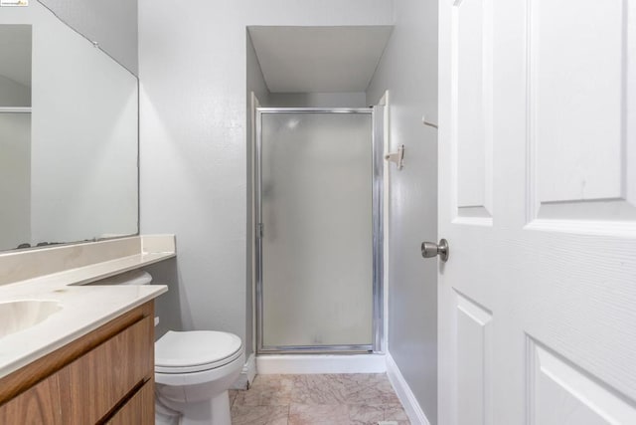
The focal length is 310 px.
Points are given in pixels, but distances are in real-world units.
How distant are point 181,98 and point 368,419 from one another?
7.00 ft

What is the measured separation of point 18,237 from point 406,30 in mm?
1988

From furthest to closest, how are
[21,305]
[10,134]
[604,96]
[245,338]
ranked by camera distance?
[245,338] → [10,134] → [21,305] → [604,96]

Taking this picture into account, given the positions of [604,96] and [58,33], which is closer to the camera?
[604,96]

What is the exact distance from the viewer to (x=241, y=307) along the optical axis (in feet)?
6.27

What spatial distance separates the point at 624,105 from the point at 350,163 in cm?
187

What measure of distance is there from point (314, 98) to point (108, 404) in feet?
9.89

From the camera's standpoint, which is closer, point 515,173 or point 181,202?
point 515,173

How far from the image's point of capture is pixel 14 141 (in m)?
1.12

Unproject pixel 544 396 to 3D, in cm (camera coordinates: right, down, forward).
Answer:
(35, 28, 47)

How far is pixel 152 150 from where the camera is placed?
191 cm

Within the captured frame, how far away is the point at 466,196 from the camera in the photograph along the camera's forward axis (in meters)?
0.72

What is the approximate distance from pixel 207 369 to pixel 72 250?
808mm

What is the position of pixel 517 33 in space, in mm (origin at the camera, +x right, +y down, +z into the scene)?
(345, -309, 532)

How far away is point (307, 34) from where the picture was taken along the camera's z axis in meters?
2.04

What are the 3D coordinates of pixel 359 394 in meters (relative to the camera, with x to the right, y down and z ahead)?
(0.25, 1.09, 1.84)

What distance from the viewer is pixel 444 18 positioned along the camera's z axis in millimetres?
813

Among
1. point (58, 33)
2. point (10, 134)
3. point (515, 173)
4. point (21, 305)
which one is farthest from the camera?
point (58, 33)

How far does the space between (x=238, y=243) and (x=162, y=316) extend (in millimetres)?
649

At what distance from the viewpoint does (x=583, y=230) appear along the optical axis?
397mm

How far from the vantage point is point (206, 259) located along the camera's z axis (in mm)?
1917

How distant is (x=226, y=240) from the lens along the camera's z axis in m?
1.92

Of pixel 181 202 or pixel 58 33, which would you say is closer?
pixel 58 33
